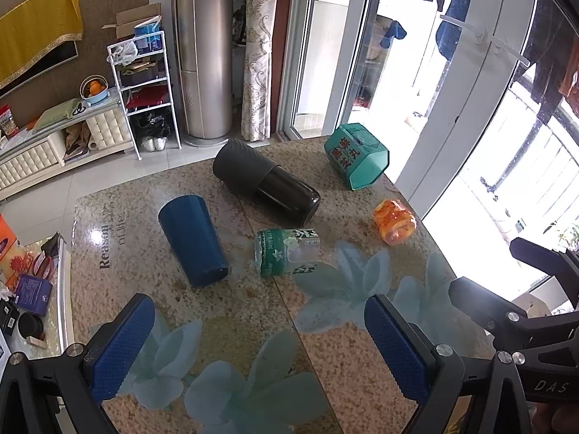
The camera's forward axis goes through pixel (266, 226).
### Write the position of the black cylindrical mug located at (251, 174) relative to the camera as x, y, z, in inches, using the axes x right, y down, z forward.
-0.7, -3.0, 15.2

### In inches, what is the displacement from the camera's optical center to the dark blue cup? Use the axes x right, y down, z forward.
-4.1, -0.2, 12.9

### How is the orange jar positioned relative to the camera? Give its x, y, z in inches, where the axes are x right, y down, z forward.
8.3, -0.2, 14.3

